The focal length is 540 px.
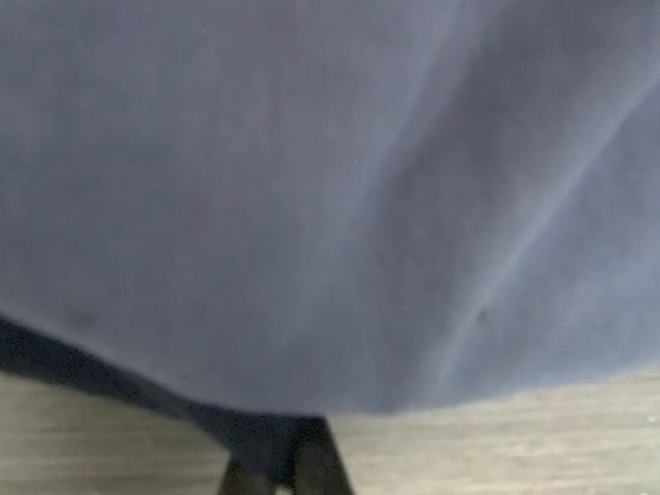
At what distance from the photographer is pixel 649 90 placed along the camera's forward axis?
0.288ft

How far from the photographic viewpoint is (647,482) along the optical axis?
0.136 m

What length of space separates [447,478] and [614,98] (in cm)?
7.6

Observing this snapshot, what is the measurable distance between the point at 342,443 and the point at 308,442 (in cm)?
2.4

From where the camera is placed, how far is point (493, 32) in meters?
0.081

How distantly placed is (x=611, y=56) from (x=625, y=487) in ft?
0.302

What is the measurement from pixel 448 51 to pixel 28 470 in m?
0.096

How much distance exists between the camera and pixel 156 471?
0.104m

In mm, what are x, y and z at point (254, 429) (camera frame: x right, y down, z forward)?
(-13, 27, 94)

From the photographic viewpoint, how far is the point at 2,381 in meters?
0.089

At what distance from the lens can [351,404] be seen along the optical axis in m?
0.104

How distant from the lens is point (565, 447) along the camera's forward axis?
0.126 metres

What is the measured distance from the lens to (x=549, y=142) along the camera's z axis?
85mm

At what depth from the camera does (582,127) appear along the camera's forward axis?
0.085m

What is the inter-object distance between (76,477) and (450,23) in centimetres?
9.6

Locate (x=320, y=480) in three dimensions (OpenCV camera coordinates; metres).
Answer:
(-0.002, 0.029, 0.083)

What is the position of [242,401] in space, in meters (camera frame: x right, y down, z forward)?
(-0.016, 0.024, 0.098)
